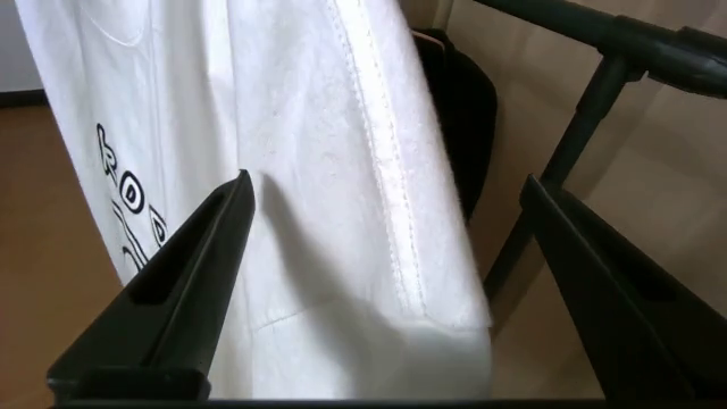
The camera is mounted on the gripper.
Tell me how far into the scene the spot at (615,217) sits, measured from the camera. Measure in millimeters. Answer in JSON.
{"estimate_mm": 592}
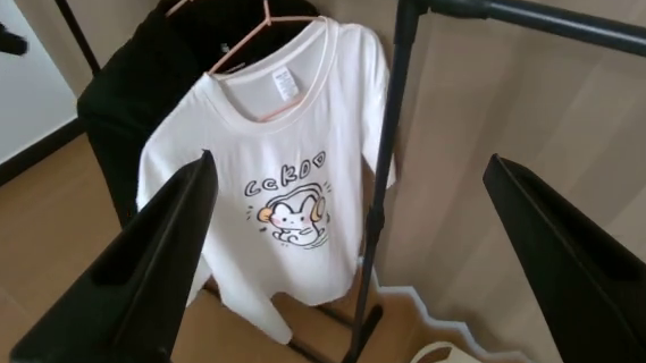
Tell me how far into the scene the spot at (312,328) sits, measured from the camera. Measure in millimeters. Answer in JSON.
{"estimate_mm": 1292}
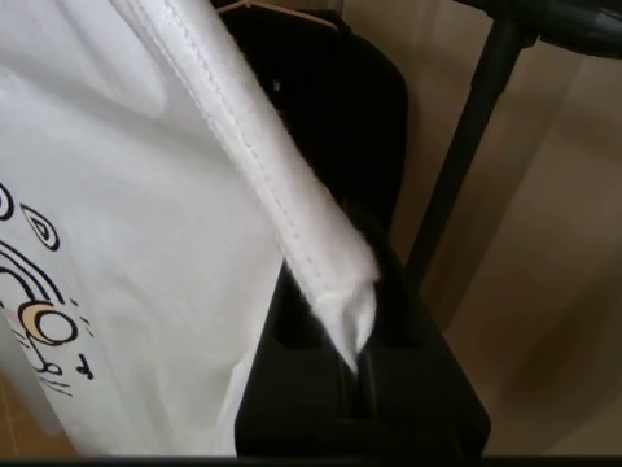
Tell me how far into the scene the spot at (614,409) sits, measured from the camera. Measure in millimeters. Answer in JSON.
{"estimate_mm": 618}
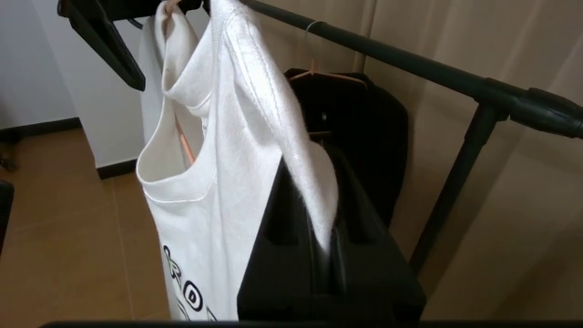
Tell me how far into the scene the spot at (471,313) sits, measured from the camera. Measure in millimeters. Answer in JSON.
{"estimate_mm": 775}
